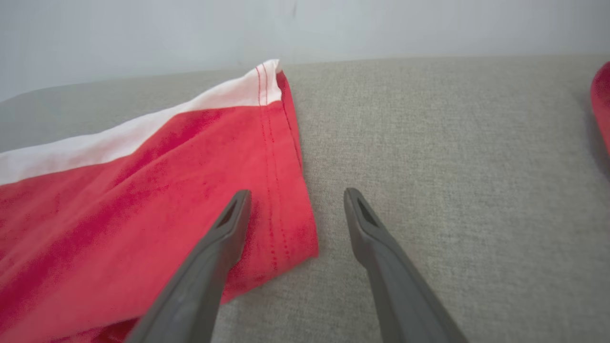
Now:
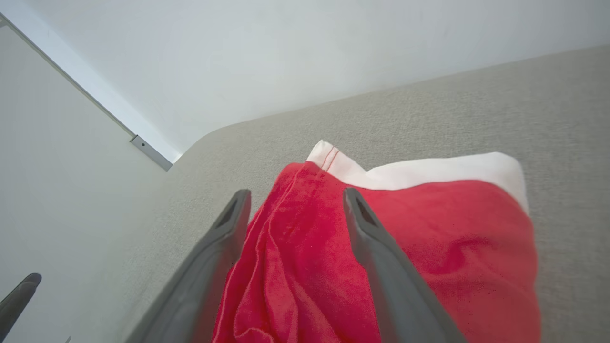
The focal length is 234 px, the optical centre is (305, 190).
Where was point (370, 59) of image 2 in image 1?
[223, 12]
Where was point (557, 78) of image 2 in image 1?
[377, 83]
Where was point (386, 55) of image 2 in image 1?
[242, 11]
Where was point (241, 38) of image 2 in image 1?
out of view
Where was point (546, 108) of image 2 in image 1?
[348, 126]
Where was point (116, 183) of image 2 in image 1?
out of view
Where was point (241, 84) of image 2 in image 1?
[57, 16]
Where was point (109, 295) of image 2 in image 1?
out of view
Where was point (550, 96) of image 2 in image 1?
[359, 109]
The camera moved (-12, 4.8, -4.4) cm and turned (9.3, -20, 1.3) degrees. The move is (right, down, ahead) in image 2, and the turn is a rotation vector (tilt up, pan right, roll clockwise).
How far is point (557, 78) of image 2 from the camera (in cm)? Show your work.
In image 1: (377, 83)
Lens distortion: too large to triangulate
Depth ≈ 20.1 cm
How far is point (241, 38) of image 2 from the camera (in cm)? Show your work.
In image 1: out of view, so can't triangulate
Depth ≈ 51.2 cm
